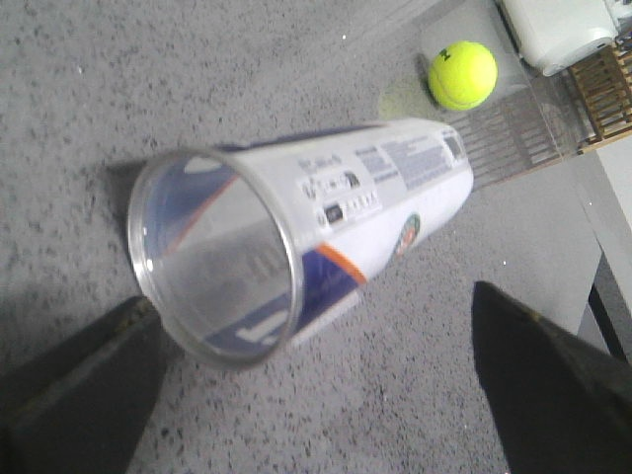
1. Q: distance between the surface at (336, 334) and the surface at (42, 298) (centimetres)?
14.8cm.
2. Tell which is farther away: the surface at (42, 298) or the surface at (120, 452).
The surface at (42, 298).
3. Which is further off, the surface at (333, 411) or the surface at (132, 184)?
The surface at (333, 411).
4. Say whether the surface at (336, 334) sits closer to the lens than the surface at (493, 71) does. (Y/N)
Y.
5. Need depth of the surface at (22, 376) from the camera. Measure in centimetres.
7.0cm.
